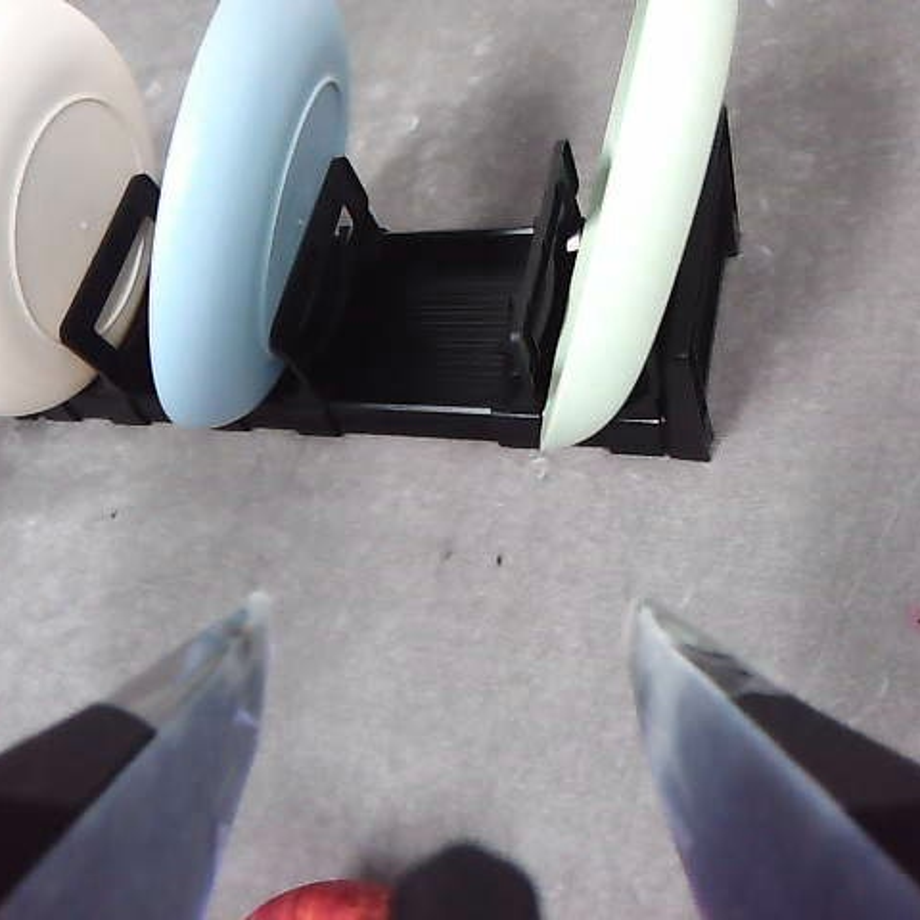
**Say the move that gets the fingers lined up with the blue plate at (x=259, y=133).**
left by 2.5 in; up by 2.7 in

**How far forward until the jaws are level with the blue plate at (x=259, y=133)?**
7.7 in

